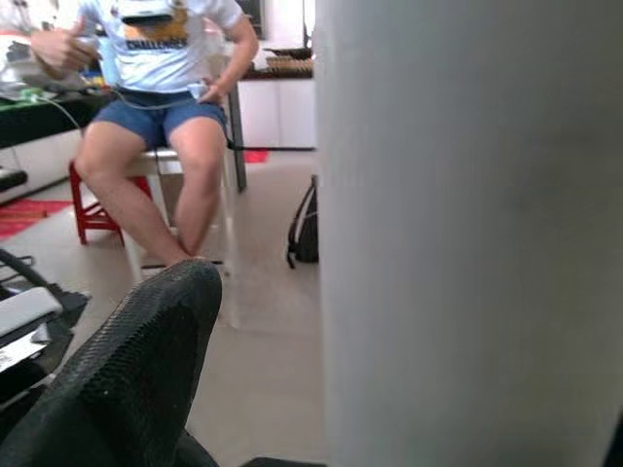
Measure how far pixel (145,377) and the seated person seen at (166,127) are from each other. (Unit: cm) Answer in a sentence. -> Pixel (145,377) and the seated person seen at (166,127) sit about 130.2 cm from each other.
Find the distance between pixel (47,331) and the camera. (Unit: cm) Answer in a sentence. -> Pixel (47,331) has a depth from the camera of 12.8 cm.
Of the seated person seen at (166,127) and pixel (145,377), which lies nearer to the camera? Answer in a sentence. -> Of pixel (145,377) and the seated person seen at (166,127), the one nearer the lens is pixel (145,377).
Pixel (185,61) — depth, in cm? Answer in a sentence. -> In camera coordinates, pixel (185,61) has a depth of 122.1 cm.
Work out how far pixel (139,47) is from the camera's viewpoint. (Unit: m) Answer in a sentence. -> The estimated depth of pixel (139,47) from the camera is 1.203 m.
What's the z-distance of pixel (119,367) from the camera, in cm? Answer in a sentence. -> Pixel (119,367) lies at roughly 6.1 cm from the camera.
